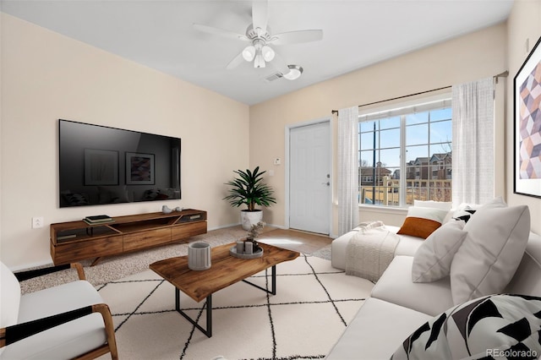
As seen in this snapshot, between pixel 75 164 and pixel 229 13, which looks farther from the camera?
pixel 75 164

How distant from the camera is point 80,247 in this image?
2471 mm

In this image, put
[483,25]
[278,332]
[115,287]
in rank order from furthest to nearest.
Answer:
1. [483,25]
2. [115,287]
3. [278,332]

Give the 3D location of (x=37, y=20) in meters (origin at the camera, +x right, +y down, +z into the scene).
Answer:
(-2.60, -1.78, 2.53)

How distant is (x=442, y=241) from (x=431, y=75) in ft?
9.06

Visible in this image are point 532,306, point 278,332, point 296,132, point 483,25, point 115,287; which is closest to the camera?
point 532,306

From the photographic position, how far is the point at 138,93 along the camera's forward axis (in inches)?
136

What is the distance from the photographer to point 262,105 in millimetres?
5047

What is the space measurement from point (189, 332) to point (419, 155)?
3535 mm

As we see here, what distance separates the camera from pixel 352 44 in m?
2.95

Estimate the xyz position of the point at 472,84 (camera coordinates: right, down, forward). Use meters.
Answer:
(2.40, -1.14, 2.69)

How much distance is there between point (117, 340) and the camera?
1.42 m

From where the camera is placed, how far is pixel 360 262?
2346mm

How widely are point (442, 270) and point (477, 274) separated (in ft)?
0.92

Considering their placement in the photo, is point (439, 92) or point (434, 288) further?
point (439, 92)

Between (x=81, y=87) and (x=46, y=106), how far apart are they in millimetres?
452

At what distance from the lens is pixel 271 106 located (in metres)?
4.86

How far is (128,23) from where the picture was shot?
2557 mm

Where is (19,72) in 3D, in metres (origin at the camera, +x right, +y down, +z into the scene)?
(-2.78, -1.19, 2.50)

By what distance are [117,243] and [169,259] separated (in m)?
1.45

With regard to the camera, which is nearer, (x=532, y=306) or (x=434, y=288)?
(x=532, y=306)

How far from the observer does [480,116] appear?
2.63 m

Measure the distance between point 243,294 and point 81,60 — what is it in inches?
137
